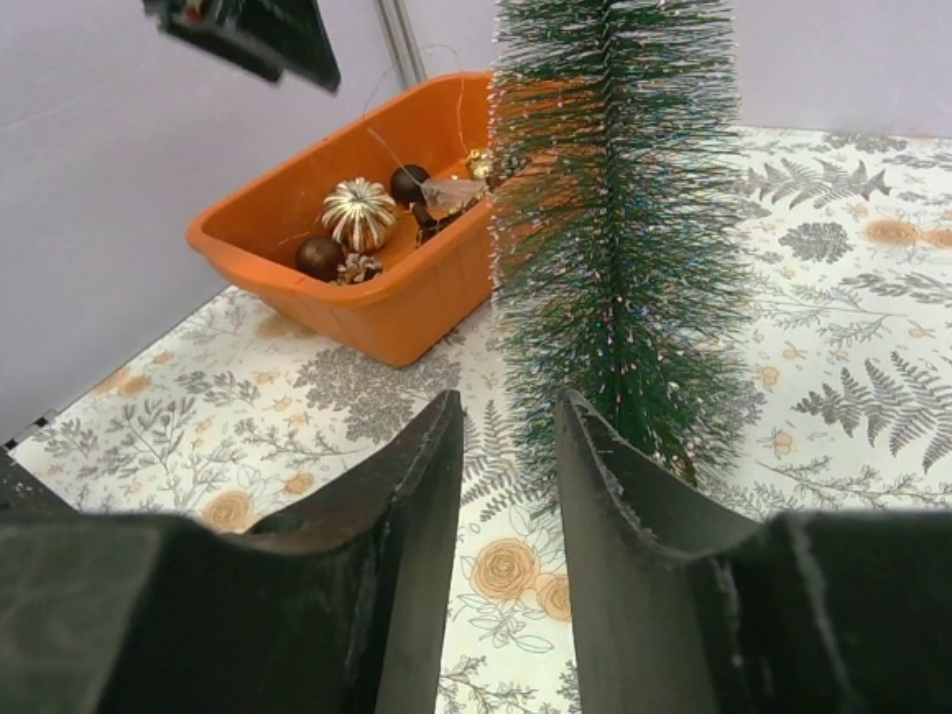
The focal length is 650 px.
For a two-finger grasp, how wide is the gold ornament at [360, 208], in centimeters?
7.1 centimeters
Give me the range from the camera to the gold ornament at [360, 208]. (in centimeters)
63.9 centimeters
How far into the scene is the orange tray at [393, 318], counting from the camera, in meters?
0.477 meters
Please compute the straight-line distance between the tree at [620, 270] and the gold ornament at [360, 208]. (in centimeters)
40.4 centimeters
